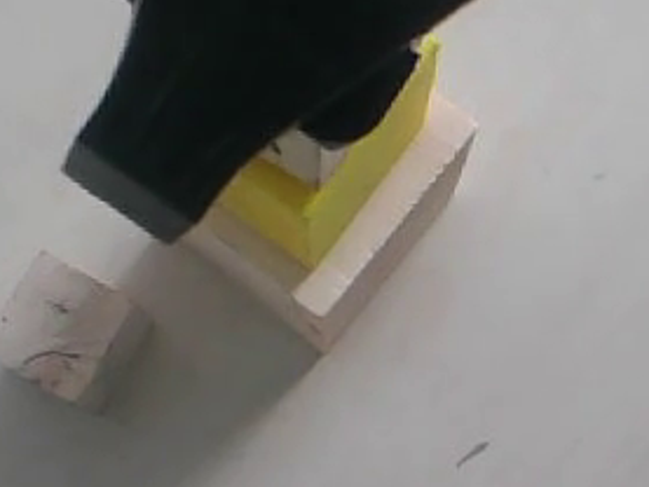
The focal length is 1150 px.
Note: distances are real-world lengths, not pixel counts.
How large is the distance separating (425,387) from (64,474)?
0.439 feet

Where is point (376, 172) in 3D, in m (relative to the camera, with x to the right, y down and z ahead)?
(0.015, -0.020, 0.330)

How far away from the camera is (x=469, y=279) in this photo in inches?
16.87

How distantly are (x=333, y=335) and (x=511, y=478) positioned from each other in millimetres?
83

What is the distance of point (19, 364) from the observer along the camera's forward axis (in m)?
0.384

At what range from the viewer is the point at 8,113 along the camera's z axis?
44.5cm

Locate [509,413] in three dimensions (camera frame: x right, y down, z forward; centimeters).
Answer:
(6.8, 6.2, 41.7)

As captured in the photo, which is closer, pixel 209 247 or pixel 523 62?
pixel 209 247

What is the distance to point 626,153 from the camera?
1.441ft

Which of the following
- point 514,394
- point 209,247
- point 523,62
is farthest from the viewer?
point 523,62

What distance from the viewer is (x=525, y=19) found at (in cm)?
45.2

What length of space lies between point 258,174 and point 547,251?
17.2 cm

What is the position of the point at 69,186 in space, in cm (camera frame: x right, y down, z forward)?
(-9.6, -2.1, 43.9)

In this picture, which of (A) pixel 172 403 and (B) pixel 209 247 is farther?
(A) pixel 172 403

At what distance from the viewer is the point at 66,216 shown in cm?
43.5

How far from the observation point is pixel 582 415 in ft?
1.365

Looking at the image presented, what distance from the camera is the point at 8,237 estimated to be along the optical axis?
1.423ft

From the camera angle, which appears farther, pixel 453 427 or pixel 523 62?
pixel 523 62

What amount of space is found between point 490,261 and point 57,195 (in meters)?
0.165

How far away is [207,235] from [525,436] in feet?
0.458

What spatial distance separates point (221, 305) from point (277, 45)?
28.3cm

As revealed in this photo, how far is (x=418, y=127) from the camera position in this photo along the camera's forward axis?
340 millimetres

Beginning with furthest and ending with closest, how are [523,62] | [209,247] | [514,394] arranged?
1. [523,62]
2. [514,394]
3. [209,247]
